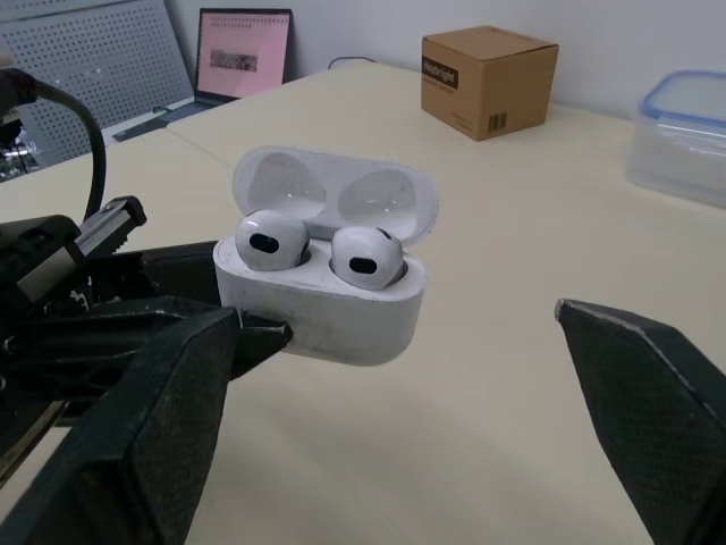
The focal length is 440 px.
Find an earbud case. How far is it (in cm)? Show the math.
Position in the image: (342, 323)
Edges: (305, 354), (338, 156)
Span in pixels = sqrt((338 - 305)^2 + (354 - 156)^2) = 201 px
Physical span ≈ 5.3 cm
Distance from the camera = focal length * physical span / span in pixels = 440 * 5.3 / 201 = 11.6 cm
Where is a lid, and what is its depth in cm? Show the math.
Position in the image: (334, 192)
Edges: (232, 182), (437, 212)
Span in pixels = sqrt((437 - 232)^2 + (212 - 182)^2) = 207 px
Physical span ≈ 5.3 cm
Distance from the camera = focal length * physical span / span in pixels = 440 * 5.3 / 207 = 11.3 cm
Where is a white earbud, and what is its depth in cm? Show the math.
Position in the image: (270, 239)
Edges: (235, 240), (307, 240)
Span in pixels = 307 - 235 = 72 px
Physical span ≈ 1.8 cm
Distance from the camera = focal length * physical span / span in pixels = 440 * 1.8 / 72 = 11.0 cm
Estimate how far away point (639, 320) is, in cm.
8.0
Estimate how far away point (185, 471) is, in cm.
6.9
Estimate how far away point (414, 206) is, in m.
0.11
